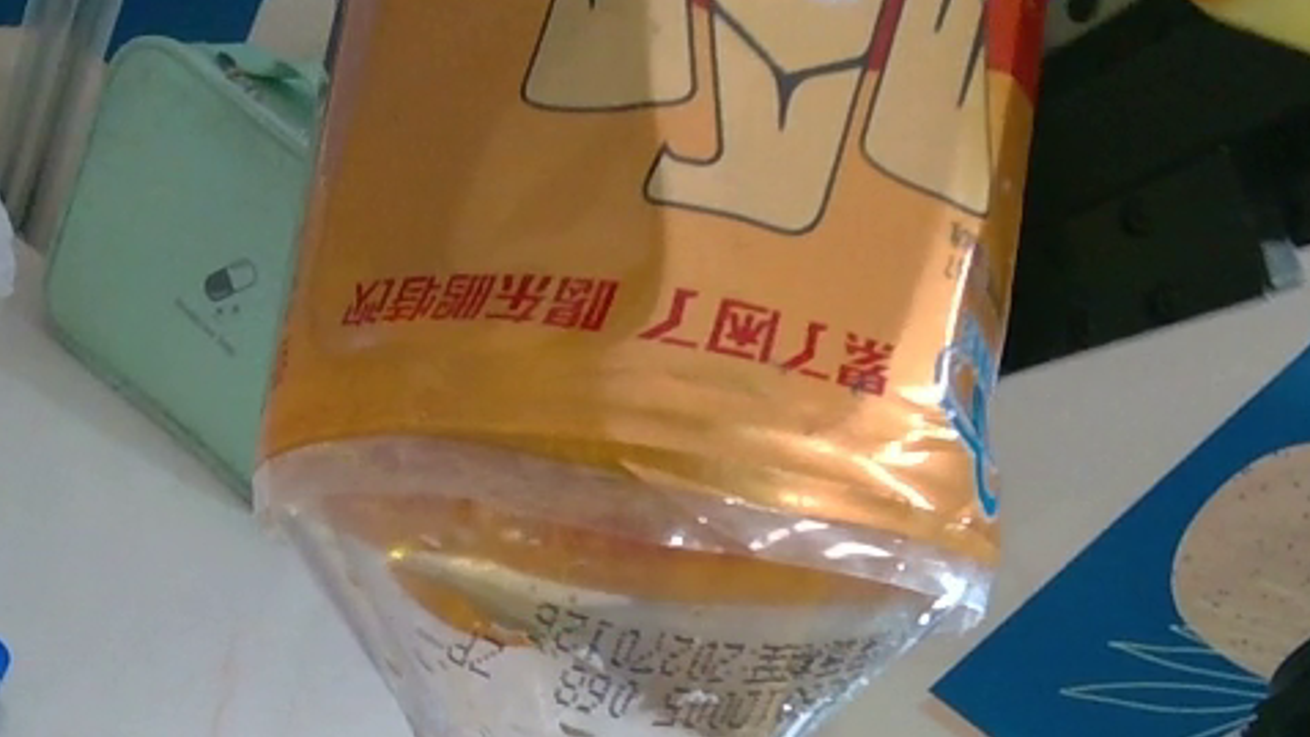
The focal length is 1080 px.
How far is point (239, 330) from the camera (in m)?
0.666
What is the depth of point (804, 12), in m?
0.076
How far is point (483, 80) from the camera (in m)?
0.078
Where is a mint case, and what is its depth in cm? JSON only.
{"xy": [195, 228], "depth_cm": 65.0}
